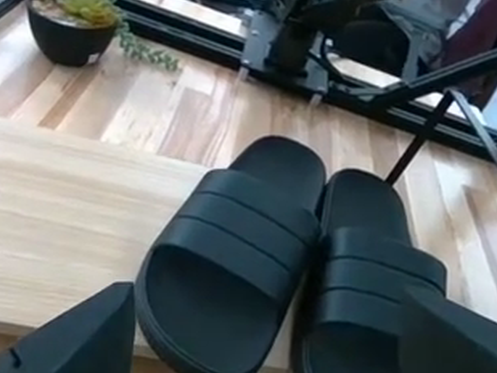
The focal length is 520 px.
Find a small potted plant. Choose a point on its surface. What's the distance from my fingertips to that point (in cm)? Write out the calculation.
Where the fingertips would meet: at (275, 311), depth ≈ 11.0 cm
Small potted plant: at (74, 16), depth ≈ 57.9 cm
Forward = object depth - fingertip depth = 57.9 - 11.0 = 46.9 cm
Right of the fingertips ≈ -18.0 cm
Down from the fingertips ≈ -24.6 cm
Straight-line distance = sqrt(forward^2 + right^2 + down^2) = sqrt(46.9^2 + (-18.0)^2 + (-24.6)^2) = 55.9 cm
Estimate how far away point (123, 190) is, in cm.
42.7
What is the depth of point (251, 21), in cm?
82.8
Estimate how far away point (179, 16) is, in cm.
78.2
